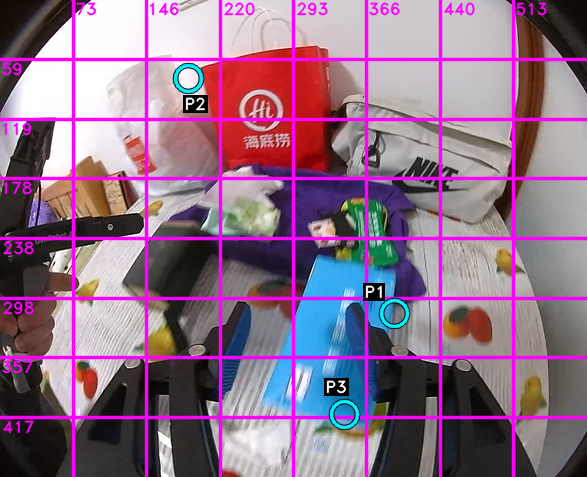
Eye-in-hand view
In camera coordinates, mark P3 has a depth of 0.13 meters.
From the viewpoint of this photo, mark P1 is 0.25 meters away.
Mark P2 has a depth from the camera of 0.41 meters.
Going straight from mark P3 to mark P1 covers 0.15 meters.
